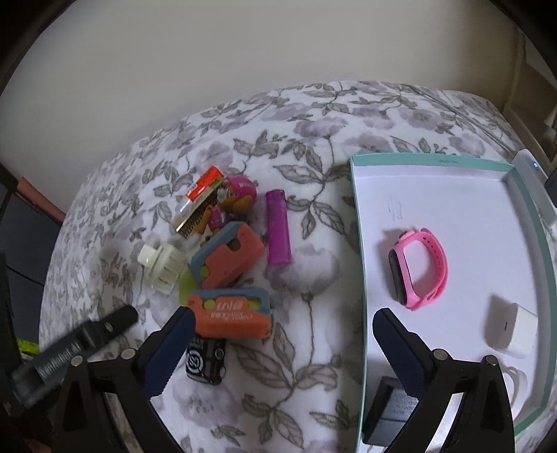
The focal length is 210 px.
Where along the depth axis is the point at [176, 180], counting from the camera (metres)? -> 0.280 m
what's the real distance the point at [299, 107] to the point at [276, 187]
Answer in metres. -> 0.163 m
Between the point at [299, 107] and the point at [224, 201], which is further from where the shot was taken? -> the point at [299, 107]
